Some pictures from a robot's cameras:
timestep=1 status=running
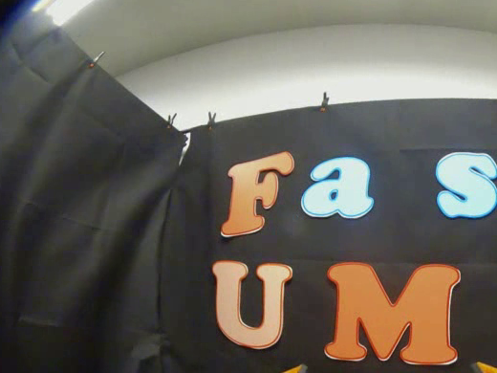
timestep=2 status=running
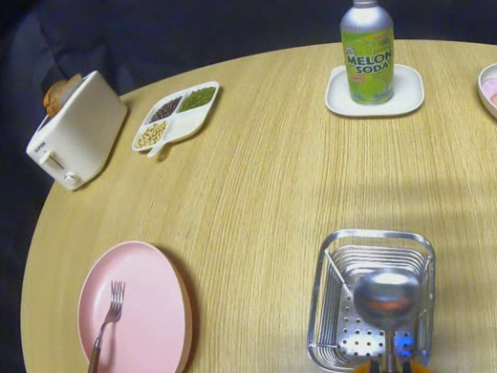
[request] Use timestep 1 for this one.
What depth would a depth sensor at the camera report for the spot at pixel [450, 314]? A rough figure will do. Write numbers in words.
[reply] twenty-three inches
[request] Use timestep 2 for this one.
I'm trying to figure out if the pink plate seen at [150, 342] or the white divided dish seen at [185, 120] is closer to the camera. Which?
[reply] the pink plate
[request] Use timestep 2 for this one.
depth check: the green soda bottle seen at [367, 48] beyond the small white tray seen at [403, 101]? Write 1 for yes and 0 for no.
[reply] 0
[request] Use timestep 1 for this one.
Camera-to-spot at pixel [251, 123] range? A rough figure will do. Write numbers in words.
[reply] forty-nine inches
